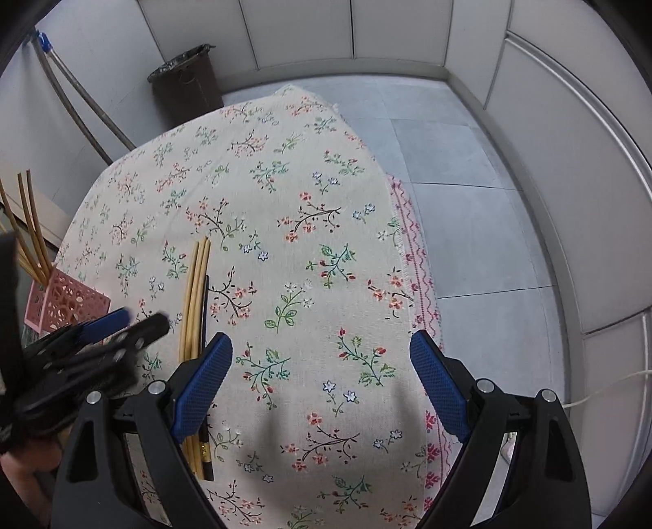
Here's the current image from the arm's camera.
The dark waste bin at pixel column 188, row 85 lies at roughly 62.5 centimetres from the camera.
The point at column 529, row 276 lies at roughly 45.0 centimetres from the camera.
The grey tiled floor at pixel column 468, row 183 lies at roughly 56.8 centimetres from the camera.
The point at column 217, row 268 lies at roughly 23.3 centimetres from the camera.
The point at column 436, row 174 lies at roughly 58.6 centimetres from the camera.
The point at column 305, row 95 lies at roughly 32.4 centimetres from the camera.
